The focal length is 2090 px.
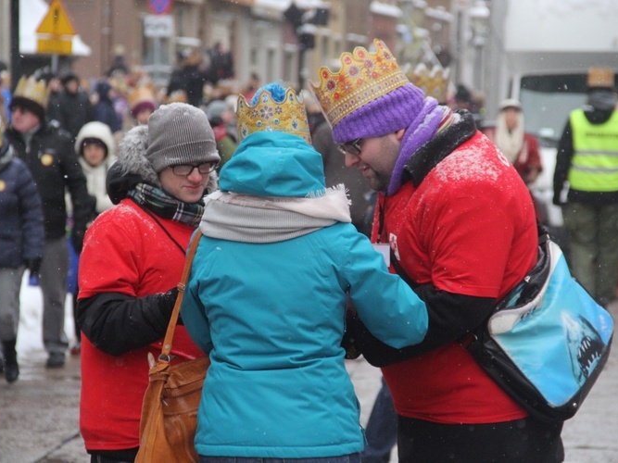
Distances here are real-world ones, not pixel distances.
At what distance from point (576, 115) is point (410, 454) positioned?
43.6 feet

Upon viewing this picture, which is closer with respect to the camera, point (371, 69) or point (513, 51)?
point (371, 69)

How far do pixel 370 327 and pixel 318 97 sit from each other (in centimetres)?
101

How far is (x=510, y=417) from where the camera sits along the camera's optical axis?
6.17 m

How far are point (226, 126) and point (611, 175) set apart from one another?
5.63 m

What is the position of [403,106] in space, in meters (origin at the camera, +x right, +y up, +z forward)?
(0.28, 0.37, 6.27)

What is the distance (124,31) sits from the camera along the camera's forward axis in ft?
217

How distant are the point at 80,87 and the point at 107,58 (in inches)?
1259

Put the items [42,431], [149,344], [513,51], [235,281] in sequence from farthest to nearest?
[513,51] > [42,431] > [149,344] > [235,281]

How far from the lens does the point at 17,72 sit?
67.5 ft

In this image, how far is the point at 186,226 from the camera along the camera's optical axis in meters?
6.85

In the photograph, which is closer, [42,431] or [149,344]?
[149,344]

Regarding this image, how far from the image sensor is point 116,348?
6.45 metres

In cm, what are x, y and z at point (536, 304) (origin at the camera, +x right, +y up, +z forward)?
(66, -21, 604)

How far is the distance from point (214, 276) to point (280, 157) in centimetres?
39

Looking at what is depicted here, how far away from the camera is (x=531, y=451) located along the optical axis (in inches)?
246

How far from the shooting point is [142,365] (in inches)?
263

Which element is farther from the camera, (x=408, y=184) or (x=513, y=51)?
(x=513, y=51)

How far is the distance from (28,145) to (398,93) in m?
10.3

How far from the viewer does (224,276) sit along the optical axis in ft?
18.5

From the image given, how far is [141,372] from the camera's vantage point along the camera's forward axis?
6.68m

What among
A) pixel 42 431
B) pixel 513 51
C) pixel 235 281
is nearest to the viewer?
pixel 235 281

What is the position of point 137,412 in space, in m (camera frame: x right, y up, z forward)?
(-0.54, -0.57, 6.60)
